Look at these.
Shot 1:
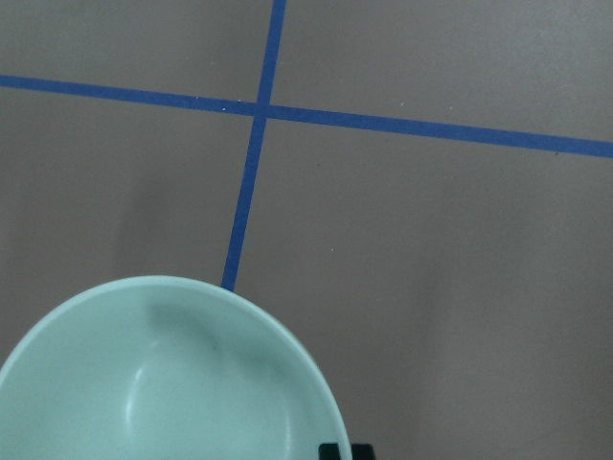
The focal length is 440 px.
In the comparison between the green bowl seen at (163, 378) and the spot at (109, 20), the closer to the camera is the green bowl seen at (163, 378).
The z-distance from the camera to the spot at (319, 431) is 18cm.
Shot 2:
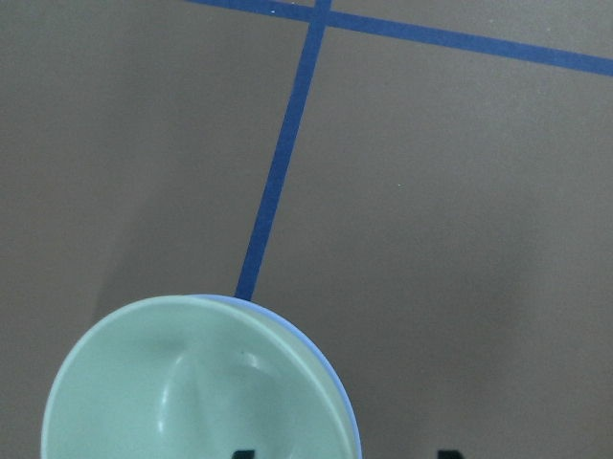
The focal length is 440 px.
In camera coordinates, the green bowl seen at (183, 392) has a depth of 23cm.
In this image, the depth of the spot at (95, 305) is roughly 25cm.
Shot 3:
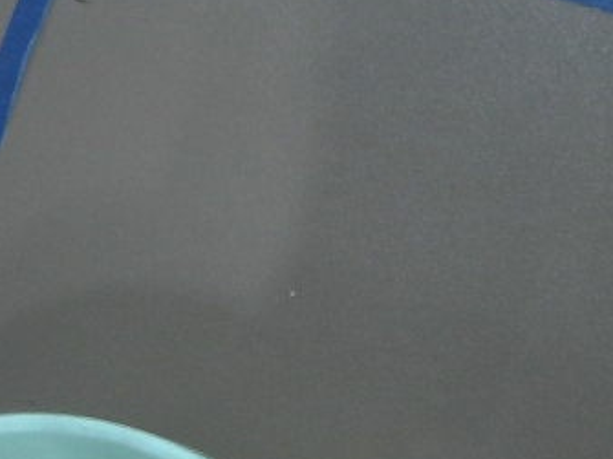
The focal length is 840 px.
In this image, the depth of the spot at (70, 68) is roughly 21cm.
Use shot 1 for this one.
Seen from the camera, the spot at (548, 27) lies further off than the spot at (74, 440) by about 12cm.
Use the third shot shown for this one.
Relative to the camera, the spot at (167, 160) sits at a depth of 21cm.
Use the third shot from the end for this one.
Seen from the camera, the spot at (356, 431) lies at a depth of 29cm.
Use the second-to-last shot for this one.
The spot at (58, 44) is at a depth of 28cm.
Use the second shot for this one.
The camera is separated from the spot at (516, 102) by 25cm.
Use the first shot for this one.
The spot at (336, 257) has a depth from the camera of 30cm.
